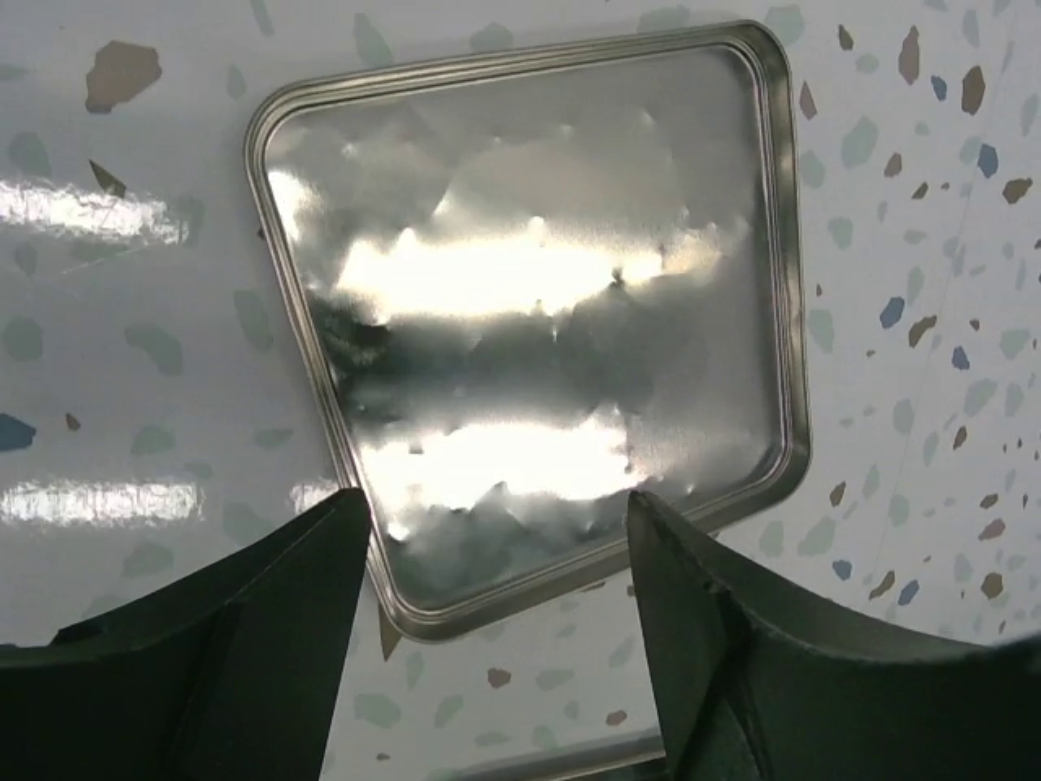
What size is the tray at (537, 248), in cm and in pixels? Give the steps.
Physical size ≈ 19.1 cm
Edge pixels: (507, 54), (587, 582)
Size in pixels = √((587 − 507)² + (582 − 54)²) = 534 px
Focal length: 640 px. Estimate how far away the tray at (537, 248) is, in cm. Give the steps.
Distance from the camera = focal length × physical size ÷ size in pixels = 640 × 19.1 ÷ 534 = 22.9 cm
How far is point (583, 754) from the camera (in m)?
0.27
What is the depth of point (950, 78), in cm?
26.2
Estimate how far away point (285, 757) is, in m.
0.10
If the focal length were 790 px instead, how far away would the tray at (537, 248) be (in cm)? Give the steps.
Distance from the camera = focal length × physical size ÷ size in pixels = 790 × 19.1 ÷ 534 = 28.3 cm
